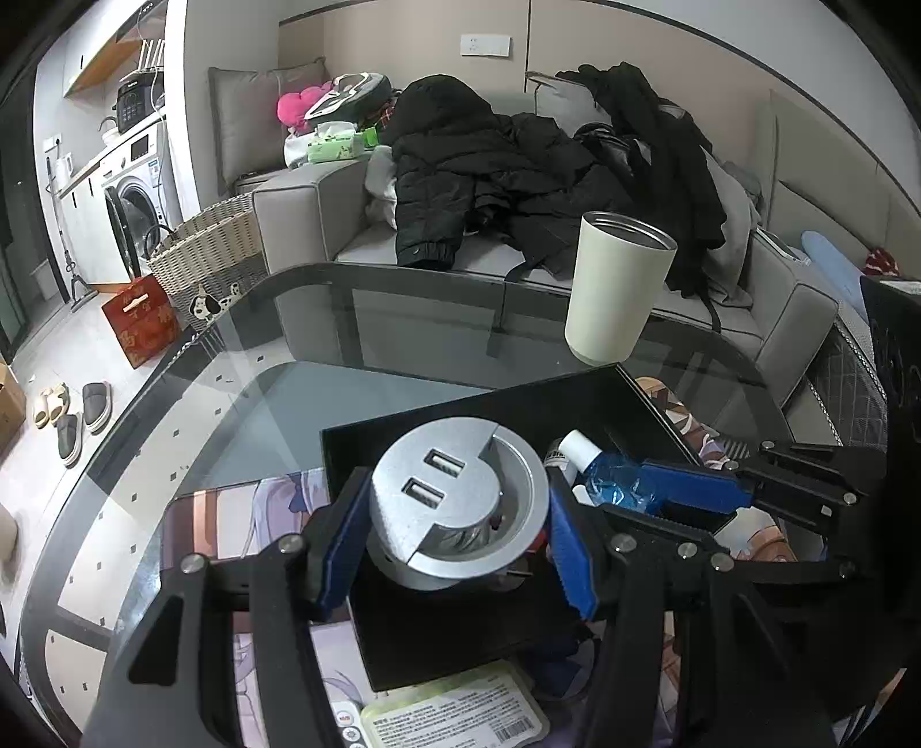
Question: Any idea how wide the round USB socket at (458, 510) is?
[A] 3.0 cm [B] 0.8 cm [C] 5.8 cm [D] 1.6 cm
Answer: C

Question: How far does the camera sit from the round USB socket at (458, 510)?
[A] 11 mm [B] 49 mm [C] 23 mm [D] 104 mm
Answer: D

